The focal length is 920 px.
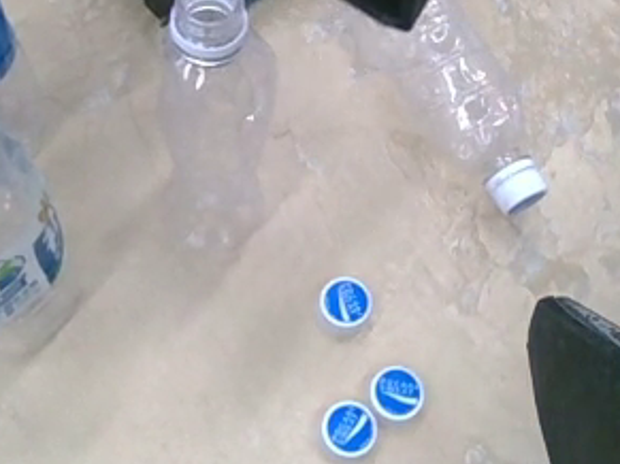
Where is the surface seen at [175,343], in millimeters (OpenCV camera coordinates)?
(-74, 61, 513)

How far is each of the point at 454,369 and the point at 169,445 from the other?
163 millimetres

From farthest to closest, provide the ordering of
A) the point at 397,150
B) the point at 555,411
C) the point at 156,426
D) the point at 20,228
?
1. the point at 397,150
2. the point at 156,426
3. the point at 20,228
4. the point at 555,411

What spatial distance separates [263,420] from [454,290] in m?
0.135

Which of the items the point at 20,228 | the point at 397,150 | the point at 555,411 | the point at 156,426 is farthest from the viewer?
the point at 397,150

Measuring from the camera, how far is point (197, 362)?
0.510 m

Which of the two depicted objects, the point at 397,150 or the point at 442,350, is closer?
the point at 442,350

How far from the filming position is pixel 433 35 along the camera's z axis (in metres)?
0.607

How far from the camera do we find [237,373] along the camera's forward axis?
51.0 centimetres

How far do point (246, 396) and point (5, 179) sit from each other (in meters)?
0.198

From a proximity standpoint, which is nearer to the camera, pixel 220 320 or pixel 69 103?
pixel 220 320

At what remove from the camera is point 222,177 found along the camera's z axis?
0.484 m

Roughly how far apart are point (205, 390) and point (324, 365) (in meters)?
0.067

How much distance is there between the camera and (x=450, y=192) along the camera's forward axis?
56.9cm

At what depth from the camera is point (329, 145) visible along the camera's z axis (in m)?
0.572

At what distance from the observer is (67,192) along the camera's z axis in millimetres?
540

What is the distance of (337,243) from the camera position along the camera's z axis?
546 millimetres

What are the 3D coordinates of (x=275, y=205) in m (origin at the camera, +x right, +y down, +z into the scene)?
(-0.021, -0.017, 0.551)

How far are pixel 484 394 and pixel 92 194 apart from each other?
0.252 m

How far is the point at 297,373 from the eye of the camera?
1.687 feet

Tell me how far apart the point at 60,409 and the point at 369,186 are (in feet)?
0.721

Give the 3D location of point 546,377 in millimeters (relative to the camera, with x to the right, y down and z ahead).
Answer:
(35, 21, 138)

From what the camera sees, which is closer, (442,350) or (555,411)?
(555,411)
